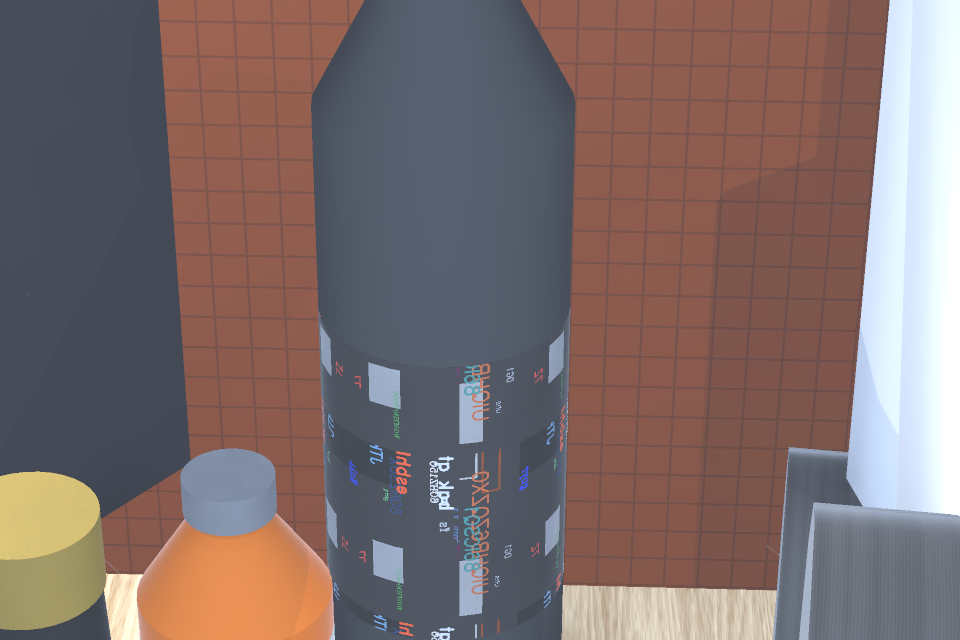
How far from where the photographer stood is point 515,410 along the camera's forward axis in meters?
0.813

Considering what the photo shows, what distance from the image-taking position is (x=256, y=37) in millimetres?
919

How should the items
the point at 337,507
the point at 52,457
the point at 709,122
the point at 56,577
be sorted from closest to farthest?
the point at 56,577, the point at 52,457, the point at 337,507, the point at 709,122

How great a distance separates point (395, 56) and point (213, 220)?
22.3 cm

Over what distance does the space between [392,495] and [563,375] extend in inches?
2.86

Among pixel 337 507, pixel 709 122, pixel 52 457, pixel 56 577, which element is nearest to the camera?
pixel 56 577

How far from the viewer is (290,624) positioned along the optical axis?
0.756m

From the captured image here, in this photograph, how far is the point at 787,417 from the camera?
3.276 ft

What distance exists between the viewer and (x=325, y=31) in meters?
0.917

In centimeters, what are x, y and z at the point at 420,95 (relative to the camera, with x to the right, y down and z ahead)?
(-1.9, -7.1, 75.5)

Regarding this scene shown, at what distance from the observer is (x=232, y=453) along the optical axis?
2.507 feet

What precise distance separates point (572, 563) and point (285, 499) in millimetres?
128

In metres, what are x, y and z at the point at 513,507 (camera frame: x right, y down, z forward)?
(0.012, 0.066, 0.833)

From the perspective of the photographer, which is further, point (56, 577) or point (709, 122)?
point (709, 122)

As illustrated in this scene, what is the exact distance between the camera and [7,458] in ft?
2.489

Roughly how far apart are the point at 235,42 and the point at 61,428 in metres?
0.208

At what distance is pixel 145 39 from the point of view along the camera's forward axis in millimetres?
747

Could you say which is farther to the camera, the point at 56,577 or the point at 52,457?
the point at 52,457

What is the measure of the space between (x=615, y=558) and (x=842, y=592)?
667 millimetres

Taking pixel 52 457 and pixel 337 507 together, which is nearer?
pixel 52 457

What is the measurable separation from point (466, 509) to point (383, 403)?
0.163 ft

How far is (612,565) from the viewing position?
1.041 m

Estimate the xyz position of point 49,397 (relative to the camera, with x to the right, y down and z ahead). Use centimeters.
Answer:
(-13.8, 2.5, 76.5)
